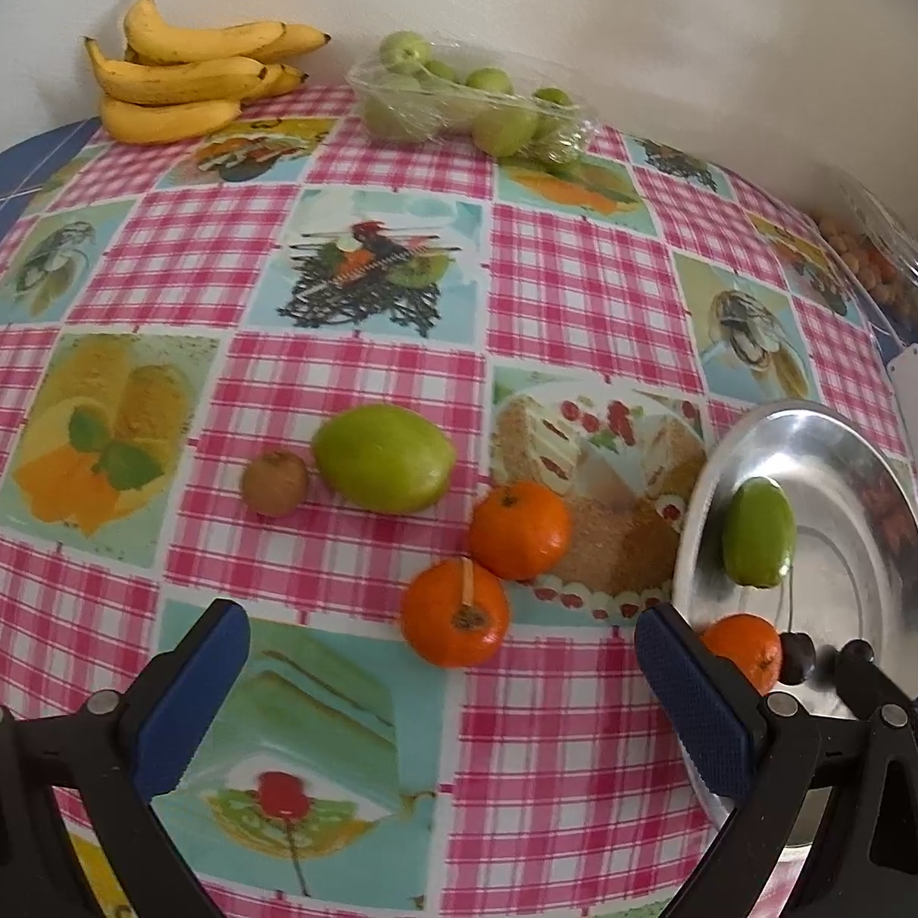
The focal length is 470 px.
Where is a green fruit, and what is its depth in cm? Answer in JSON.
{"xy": [385, 457], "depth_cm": 15.5}
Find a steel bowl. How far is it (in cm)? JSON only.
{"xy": [819, 448], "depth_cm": 19.9}
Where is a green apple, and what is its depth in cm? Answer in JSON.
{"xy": [487, 78], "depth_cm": 28.4}
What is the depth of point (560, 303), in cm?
23.3
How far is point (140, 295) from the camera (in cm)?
21.1
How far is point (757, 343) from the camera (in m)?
0.245
